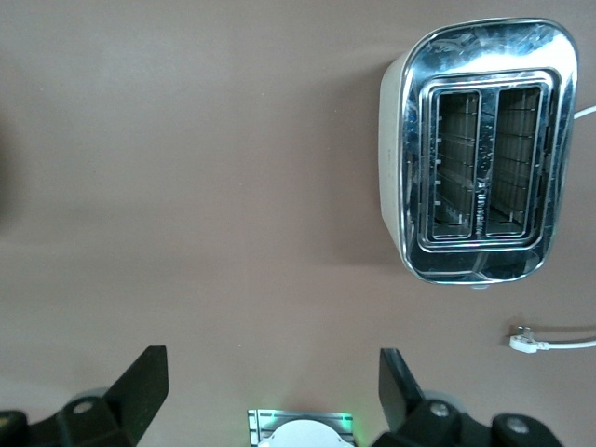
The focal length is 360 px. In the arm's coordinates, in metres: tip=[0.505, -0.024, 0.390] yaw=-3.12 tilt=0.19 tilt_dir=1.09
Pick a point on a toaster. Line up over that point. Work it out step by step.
Toaster: pixel (480, 154)
Going straight down, the gripper lands at: (314, 191)
Gap right in the picture ≈ 0.164 m
Gap up in the picture ≈ 0.070 m
Picture right, in the arm's axes = (cos(yaw), sin(yaw)) = (cos(-3.12), sin(-3.12)) = (-1.000, -0.022)
Picture up, in the arm's axes = (-sin(yaw), cos(yaw)) = (0.022, -1.000)
Move = gap right × picture right + gap up × picture up = 0.164 × (-1.000, -0.022) + 0.070 × (0.022, -1.000) = (-0.162, -0.074) m
Goal = tip + move = (0.505, -0.024) + (-0.162, -0.074) = (0.343, -0.098) m
Distance to move = √((-0.162)² + (-0.074)²) = 0.178 m
Lined up before moving (within 0.02 m)? 0.178 ≥ 0.02, so no
